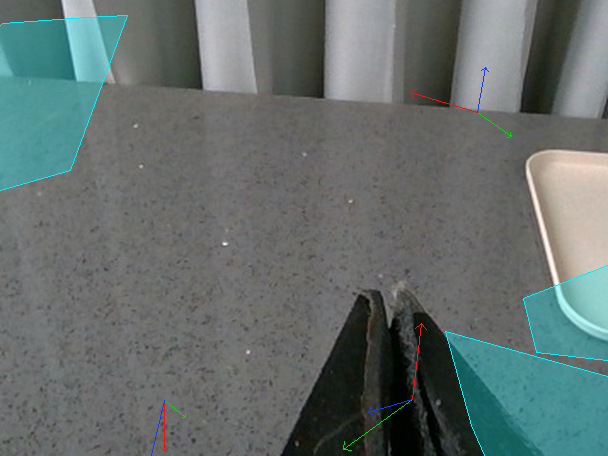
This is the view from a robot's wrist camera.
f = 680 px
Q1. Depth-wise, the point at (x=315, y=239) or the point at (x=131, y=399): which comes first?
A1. the point at (x=131, y=399)

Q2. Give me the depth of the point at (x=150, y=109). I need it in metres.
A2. 0.668 meters

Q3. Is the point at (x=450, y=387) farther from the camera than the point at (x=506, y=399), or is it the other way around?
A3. the point at (x=506, y=399)

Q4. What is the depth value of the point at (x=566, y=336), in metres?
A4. 0.425 meters

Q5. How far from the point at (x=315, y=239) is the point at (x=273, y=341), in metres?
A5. 0.106 meters

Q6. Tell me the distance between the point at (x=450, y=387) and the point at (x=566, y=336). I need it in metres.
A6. 0.380 meters

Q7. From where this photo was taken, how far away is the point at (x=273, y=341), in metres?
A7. 0.421 meters

